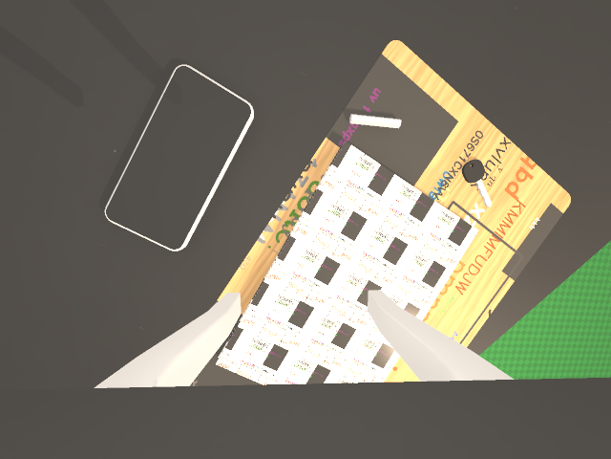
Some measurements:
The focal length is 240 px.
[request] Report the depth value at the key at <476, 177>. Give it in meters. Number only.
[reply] 0.249
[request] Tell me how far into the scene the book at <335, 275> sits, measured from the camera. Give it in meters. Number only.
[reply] 0.235
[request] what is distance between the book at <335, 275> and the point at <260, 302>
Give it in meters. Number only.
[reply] 0.078
